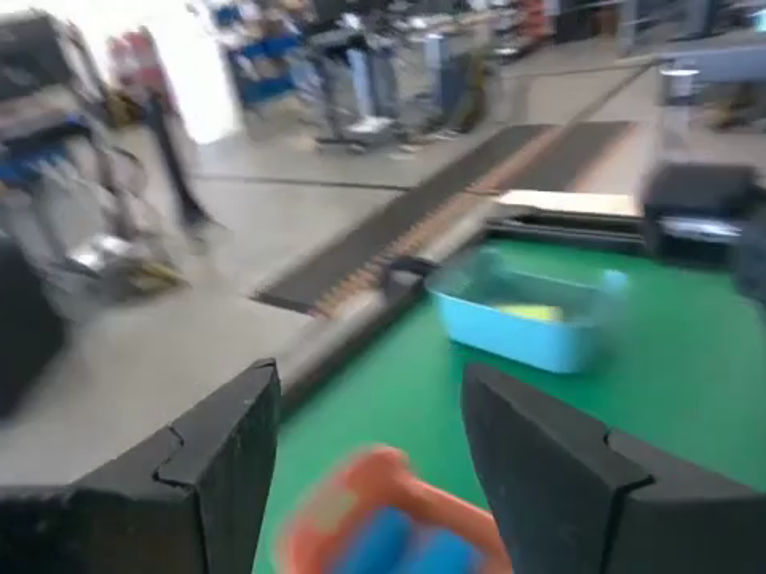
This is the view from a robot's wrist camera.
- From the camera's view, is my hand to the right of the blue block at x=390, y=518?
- no
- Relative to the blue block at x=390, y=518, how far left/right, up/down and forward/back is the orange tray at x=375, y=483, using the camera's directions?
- 0.7 cm left / 1.6 cm up / 1.7 cm forward
